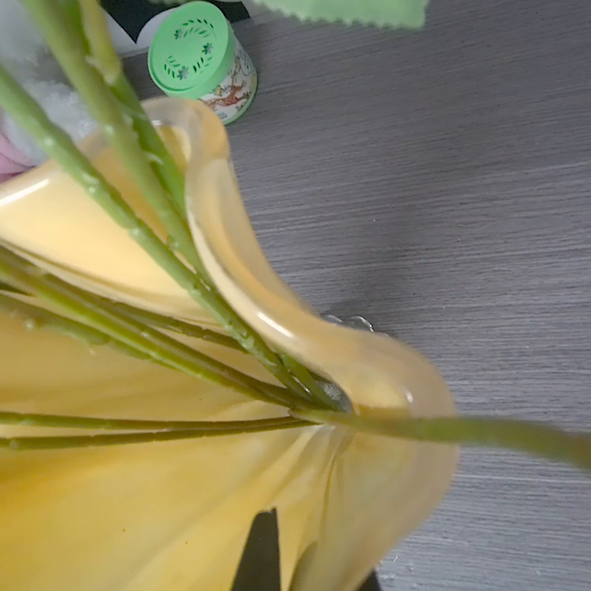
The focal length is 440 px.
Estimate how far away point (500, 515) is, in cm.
26.0
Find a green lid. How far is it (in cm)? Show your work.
Pixel: (194, 43)
Edge pixels: (157, 85), (224, 18)
Apparent size = √((224 - 157)² + (85 - 18)²) = 95 px
Physical size ≈ 6.7 cm
Distance = focal length × physical size / apparent size = 440 × 6.7 / 95 = 31.0 cm
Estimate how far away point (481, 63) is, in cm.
31.4
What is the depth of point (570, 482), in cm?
25.2
